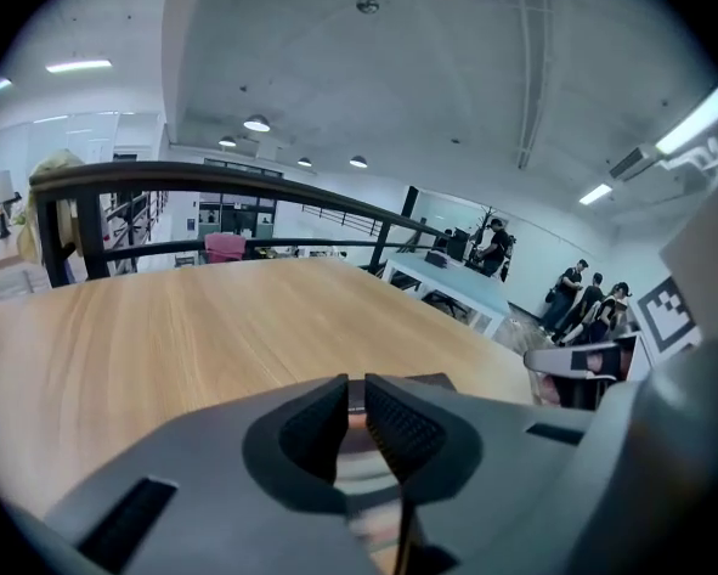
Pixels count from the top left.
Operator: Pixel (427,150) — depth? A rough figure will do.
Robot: About 408cm.
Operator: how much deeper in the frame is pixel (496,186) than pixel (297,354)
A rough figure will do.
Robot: About 320cm.
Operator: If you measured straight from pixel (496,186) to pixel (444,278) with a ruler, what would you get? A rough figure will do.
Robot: About 435cm.
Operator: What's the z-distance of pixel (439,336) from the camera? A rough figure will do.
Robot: About 42cm.
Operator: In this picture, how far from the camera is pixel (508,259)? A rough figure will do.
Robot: About 276cm.
